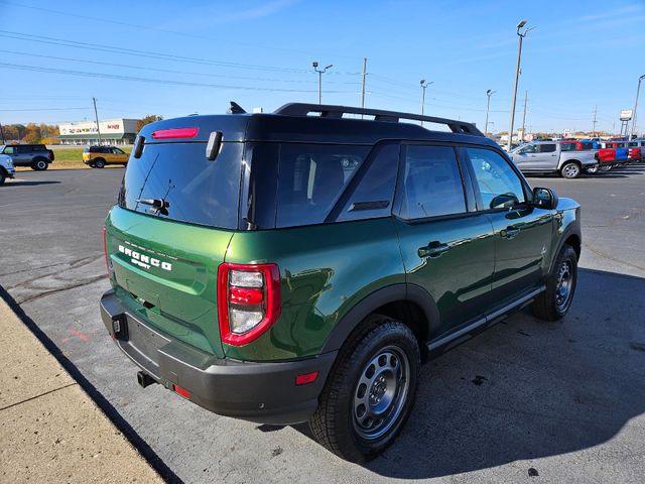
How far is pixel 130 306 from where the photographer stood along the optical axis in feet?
8.61

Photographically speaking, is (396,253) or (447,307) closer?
(396,253)

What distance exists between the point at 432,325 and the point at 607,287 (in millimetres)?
4014

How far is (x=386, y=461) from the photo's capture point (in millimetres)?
2479

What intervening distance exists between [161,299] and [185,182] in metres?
0.64

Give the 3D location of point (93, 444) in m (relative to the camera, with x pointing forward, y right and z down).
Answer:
(2.53, -1.35, 1.19)

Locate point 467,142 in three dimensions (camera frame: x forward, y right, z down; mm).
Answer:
(3166, 1064, -730)

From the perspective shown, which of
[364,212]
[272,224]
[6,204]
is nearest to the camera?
[272,224]

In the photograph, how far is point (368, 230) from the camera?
2303mm

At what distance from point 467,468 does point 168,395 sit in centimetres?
205

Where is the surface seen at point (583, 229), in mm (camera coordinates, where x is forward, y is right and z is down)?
(9398, 5688, -275)

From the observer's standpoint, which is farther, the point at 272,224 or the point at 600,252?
the point at 600,252

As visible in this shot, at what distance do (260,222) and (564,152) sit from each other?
79.6ft

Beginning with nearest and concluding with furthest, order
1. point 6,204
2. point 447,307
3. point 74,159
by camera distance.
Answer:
1. point 447,307
2. point 6,204
3. point 74,159

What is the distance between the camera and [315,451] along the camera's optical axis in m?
2.54

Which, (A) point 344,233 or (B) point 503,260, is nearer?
(A) point 344,233

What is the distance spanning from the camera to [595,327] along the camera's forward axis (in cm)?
434

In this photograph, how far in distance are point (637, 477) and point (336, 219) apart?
214 cm

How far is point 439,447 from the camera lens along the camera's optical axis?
2580 mm

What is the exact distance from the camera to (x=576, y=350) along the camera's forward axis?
151 inches

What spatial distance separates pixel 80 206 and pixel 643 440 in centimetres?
1385

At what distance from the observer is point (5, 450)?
8.14 ft

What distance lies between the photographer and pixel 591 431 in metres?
2.72
